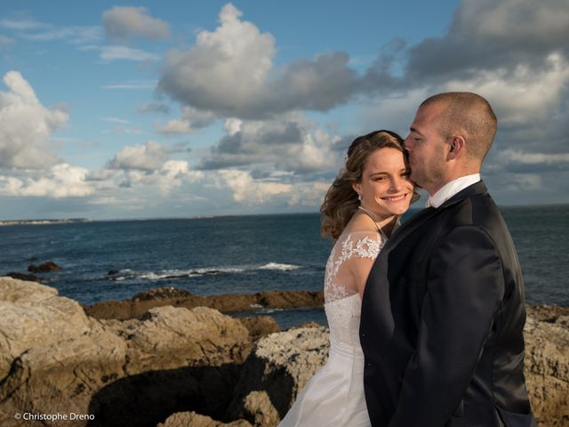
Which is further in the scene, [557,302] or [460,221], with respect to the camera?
[557,302]

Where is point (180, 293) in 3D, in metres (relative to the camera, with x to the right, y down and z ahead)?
(-5.55, 4.23, 29.41)

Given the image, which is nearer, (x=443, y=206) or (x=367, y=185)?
(x=443, y=206)

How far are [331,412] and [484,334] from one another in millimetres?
1279

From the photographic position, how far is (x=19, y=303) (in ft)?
33.2

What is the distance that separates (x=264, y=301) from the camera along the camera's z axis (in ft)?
88.4

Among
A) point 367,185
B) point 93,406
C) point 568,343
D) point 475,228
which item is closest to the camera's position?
point 475,228

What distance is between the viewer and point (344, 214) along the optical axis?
356cm

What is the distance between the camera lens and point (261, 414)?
5.98m

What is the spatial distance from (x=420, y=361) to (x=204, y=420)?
13.7ft

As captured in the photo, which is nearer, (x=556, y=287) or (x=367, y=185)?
(x=367, y=185)

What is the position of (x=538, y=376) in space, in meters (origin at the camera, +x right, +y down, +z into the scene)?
(2.94, 1.89, 6.41)

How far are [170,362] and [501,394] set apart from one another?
7671 mm

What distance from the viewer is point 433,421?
213 cm

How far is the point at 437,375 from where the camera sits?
211 cm

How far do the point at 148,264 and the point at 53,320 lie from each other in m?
45.4

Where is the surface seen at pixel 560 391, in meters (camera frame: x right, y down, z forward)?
(3.18, 2.06, 6.39)

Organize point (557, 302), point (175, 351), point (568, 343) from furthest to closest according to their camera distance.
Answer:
point (557, 302) → point (175, 351) → point (568, 343)

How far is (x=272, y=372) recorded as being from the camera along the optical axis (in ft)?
21.7

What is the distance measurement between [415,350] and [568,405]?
521 centimetres

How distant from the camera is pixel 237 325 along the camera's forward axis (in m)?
11.7

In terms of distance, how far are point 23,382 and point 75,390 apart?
2.72 ft

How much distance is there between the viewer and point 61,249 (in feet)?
258
